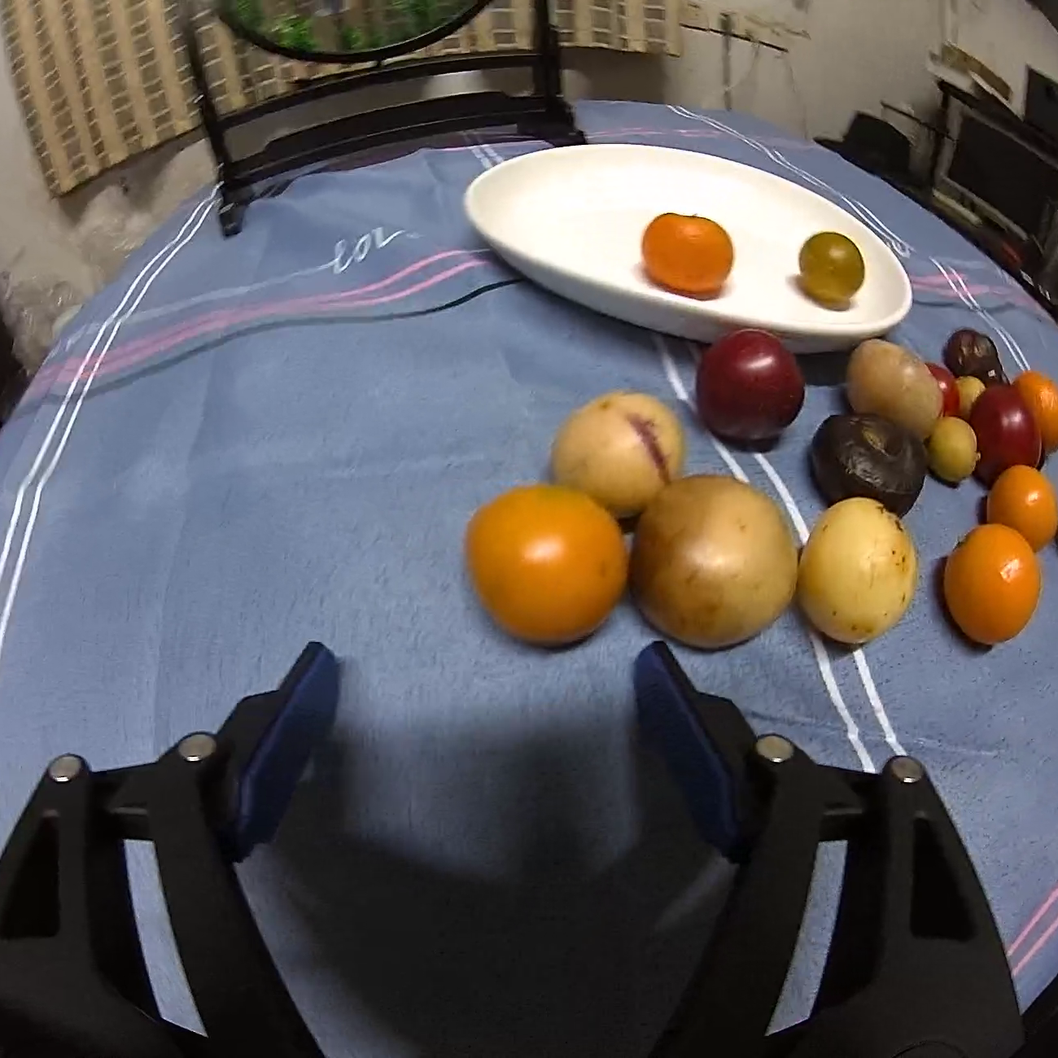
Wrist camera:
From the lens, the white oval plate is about 26.1 centimeters away.
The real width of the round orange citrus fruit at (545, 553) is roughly 3.5 centimeters.
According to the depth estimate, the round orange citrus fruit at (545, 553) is 10.5 centimeters from the camera.
